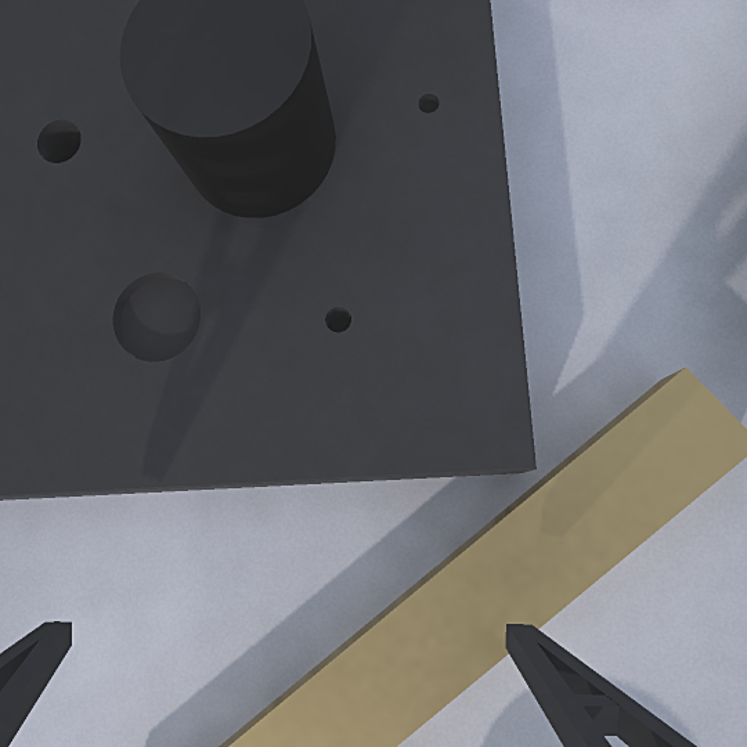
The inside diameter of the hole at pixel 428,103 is 0.5 cm.
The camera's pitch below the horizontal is 80 degrees.
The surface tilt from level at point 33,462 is 0 degrees.
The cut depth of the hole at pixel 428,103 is 0.4 cm.
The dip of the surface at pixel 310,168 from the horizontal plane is 90 degrees.
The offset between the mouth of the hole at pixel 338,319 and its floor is 0.9 cm.
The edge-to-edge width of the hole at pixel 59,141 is 1.2 cm.
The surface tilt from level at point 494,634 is 0 degrees.
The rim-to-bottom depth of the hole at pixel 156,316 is 0.5 cm.
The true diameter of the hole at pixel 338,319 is 0.6 cm.
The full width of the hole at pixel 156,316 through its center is 2.2 cm.
